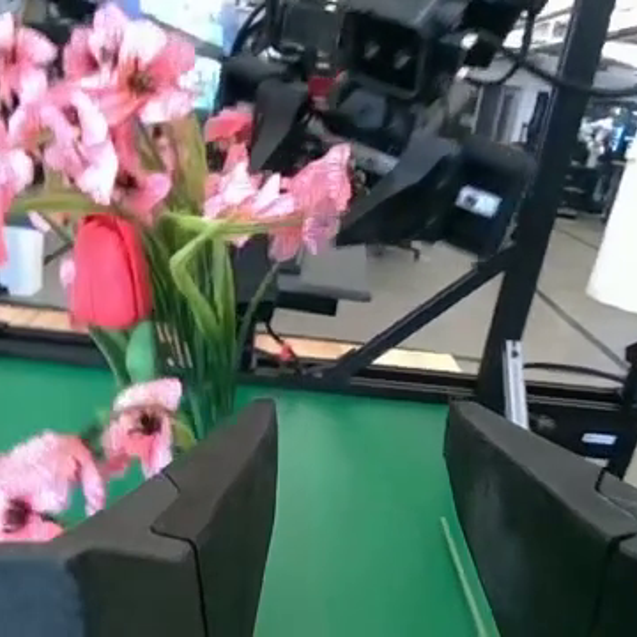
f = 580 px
20 centimetres forward along the gripper axis — would that still leave it short of the red tulip at pixel (112, 268)?
=> no
In order to align with the red tulip at pixel (112, 268), should the arm translate left or right?
=> left
